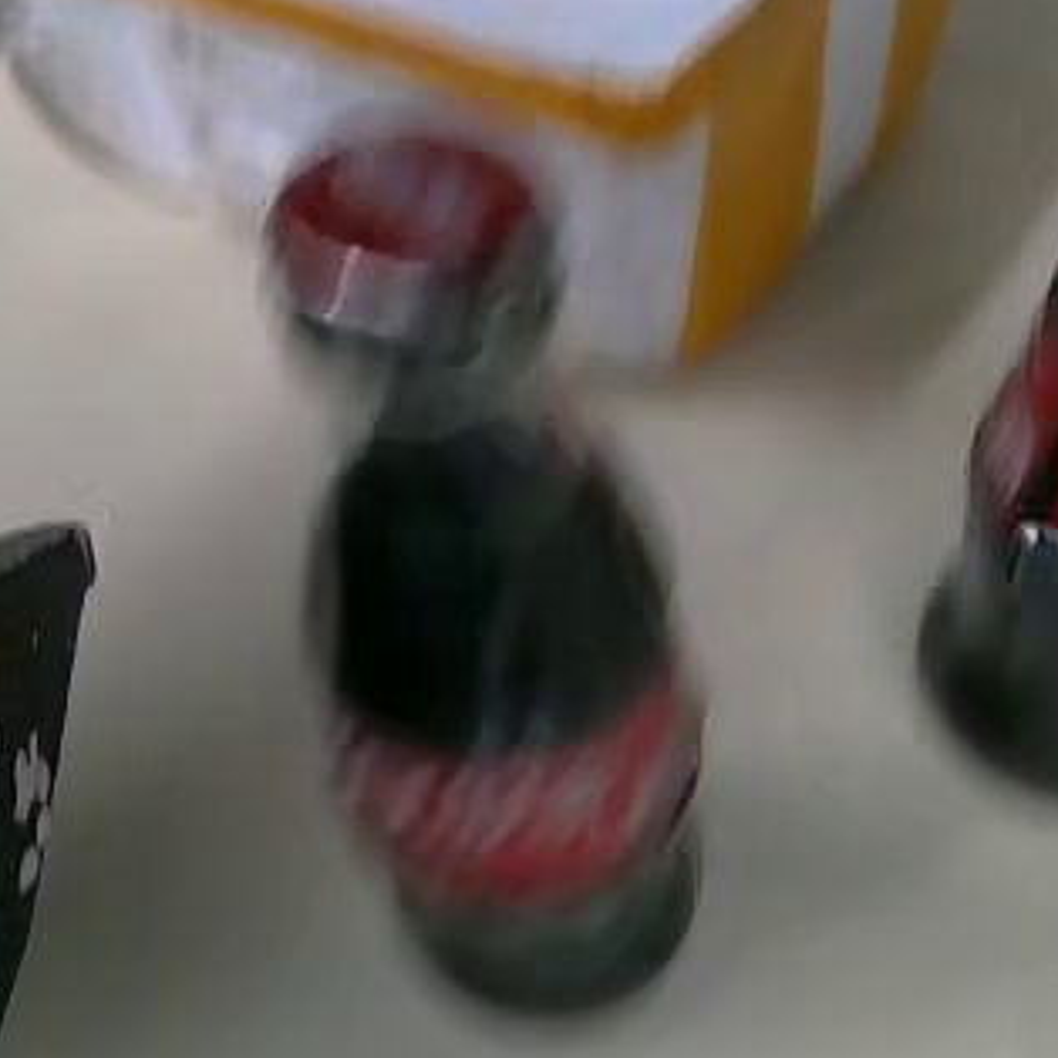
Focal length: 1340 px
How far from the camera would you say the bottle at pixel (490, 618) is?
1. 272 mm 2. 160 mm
2.
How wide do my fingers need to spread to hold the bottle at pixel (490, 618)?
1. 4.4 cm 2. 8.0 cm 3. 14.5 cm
1.
